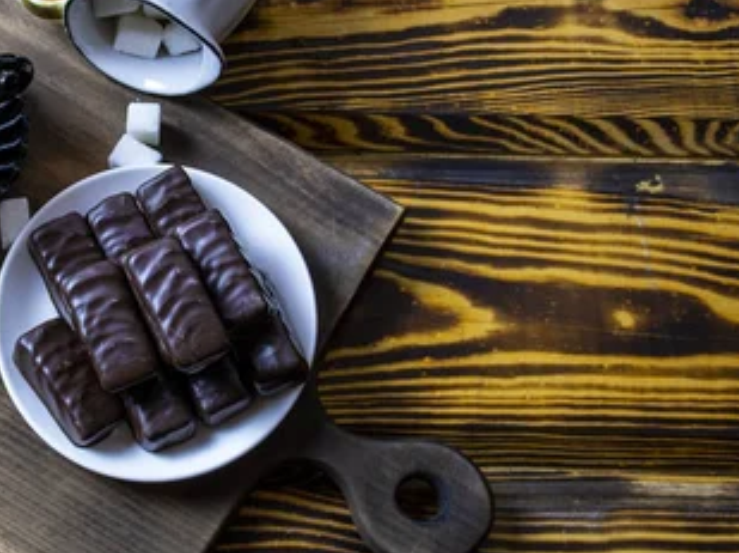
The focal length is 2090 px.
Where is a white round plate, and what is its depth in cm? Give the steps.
Location: (39, 307)
Edge pixels: (13, 398), (302, 259)
Apparent span = sqrt((302 - 13)^2 + (398 - 259)^2) = 321 px
True span: about 12.9 cm
Depth = focal length * true span / apparent span = 2090 * 12.9 / 321 = 84.0 cm
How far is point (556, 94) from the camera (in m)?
0.920
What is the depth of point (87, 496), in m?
0.835
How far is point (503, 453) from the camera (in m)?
0.879
